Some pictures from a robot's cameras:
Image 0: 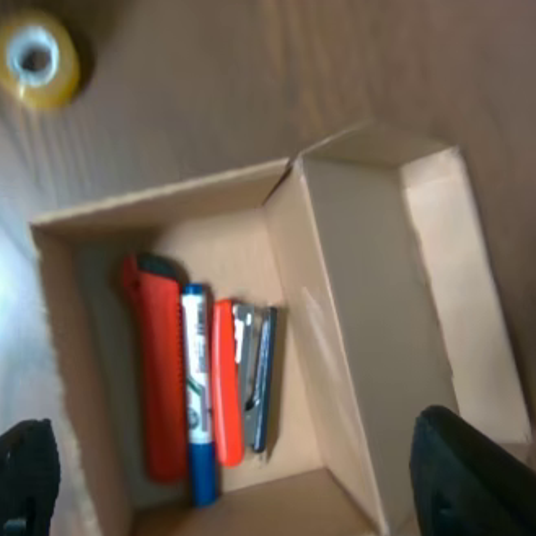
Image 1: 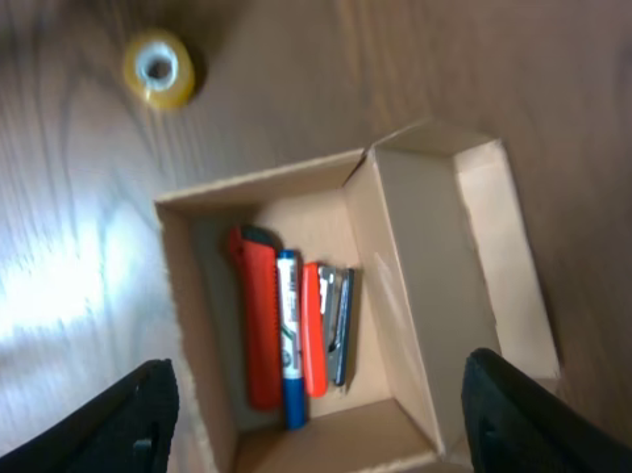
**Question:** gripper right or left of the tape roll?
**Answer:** right

